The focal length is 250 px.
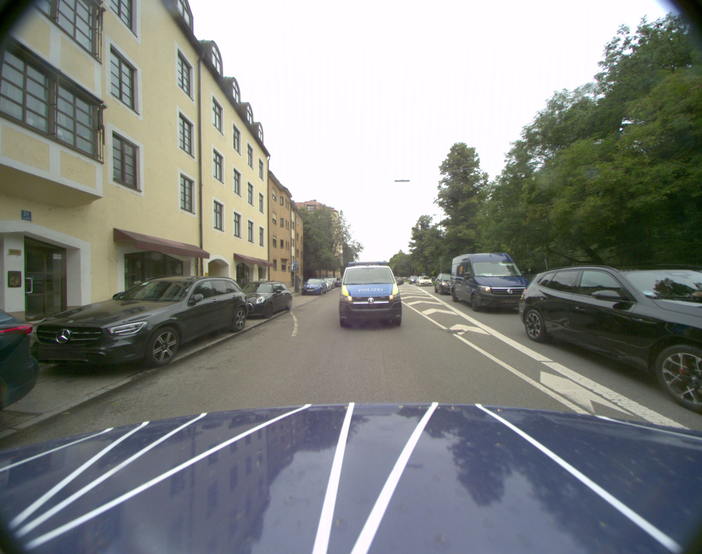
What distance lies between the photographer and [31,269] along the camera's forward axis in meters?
7.87

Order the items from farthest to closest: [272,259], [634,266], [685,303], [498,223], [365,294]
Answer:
[272,259] → [498,223] → [634,266] → [365,294] → [685,303]

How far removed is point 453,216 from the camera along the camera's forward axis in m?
36.8

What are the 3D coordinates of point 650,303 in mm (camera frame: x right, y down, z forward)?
(5065, 407, 4185)

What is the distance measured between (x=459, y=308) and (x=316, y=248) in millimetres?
37785

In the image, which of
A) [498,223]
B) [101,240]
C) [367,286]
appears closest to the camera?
[367,286]

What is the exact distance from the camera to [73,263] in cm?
789

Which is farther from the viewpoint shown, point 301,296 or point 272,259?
point 272,259

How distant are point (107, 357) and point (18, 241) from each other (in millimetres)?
6506

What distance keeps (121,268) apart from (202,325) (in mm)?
6862

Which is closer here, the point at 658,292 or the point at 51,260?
the point at 658,292

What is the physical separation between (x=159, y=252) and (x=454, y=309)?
13129 millimetres

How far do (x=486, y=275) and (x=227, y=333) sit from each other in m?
10.8

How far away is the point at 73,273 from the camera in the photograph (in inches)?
309

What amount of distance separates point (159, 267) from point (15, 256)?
5.81 m

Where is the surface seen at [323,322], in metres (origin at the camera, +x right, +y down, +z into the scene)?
(-1.07, 1.57, 9.13)

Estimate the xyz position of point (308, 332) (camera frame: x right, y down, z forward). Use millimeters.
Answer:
(-1343, 1612, 7559)

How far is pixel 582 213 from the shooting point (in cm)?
1050

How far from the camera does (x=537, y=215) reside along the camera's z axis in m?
15.1

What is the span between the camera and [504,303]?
919 cm

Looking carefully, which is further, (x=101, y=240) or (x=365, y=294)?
(x=101, y=240)

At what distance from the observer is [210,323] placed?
229 inches

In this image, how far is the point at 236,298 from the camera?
7.33 m
